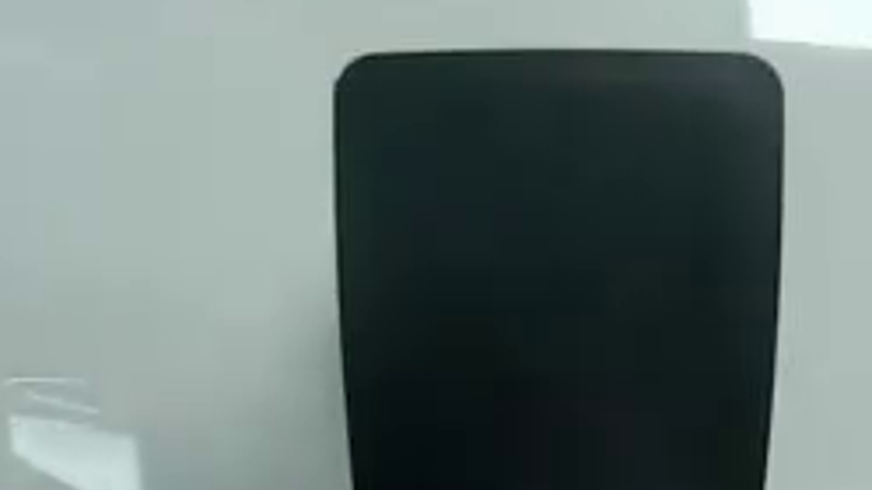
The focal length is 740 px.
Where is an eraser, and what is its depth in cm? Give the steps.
Location: (558, 439)
Edges: (351, 444), (768, 444)
Apparent size = 768 − 351 = 417 px
Physical size ≈ 4.7 cm
Distance from the camera = focal length × physical size ÷ apparent size = 740 × 4.7 ÷ 417 = 8.3 cm
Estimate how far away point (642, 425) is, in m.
0.079
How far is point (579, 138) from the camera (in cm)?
7.6
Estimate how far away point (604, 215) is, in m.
0.076
